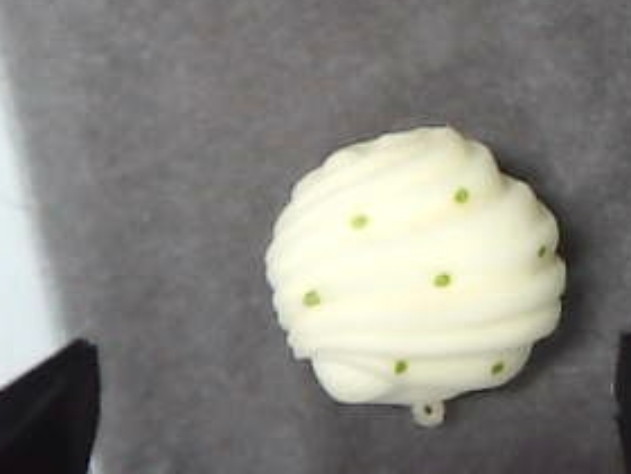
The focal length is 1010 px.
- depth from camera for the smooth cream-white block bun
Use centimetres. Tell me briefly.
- In camera coordinates, the smooth cream-white block bun has a depth of 18.5 cm.
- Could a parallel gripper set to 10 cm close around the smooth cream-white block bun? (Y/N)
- Y.
